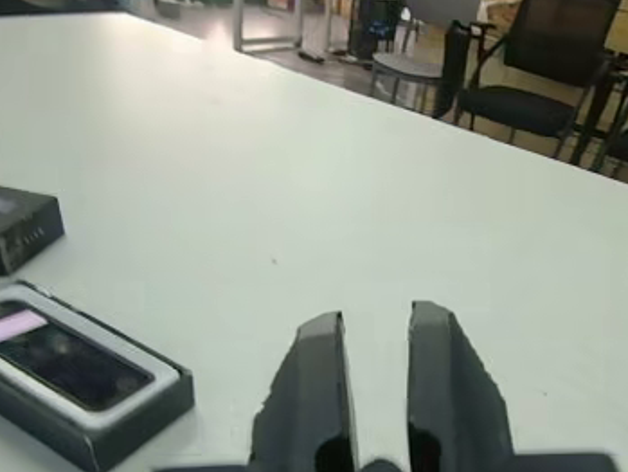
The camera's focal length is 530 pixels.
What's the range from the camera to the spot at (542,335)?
About 31.0 centimeters.
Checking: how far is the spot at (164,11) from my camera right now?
448.3 centimeters.
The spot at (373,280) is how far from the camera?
34.9 centimeters from the camera.
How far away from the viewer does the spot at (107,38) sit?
83.0 centimeters, roughly.
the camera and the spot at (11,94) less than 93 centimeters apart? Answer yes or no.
yes
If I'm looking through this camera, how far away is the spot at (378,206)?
Maybe 45.4 centimeters.
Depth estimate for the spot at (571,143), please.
I'd say 235.6 centimeters.
